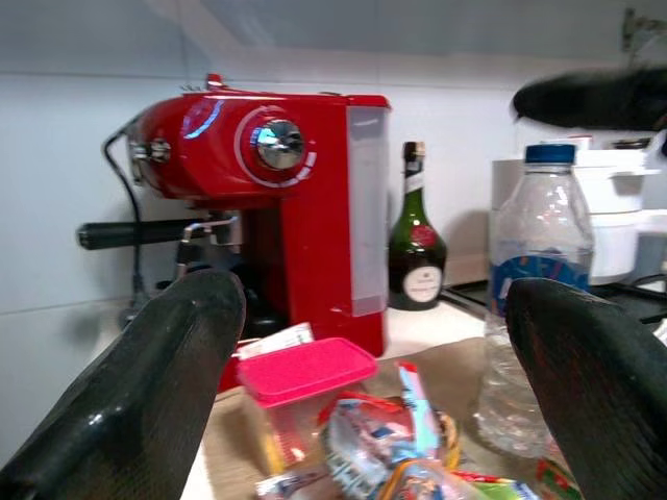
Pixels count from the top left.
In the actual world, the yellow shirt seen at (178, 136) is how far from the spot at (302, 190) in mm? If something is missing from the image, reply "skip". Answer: skip
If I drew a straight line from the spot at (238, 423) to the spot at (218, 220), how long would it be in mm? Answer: 188
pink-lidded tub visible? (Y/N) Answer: Y.
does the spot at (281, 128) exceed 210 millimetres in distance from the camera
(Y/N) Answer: Y.
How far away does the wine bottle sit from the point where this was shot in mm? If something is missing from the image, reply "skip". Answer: 578
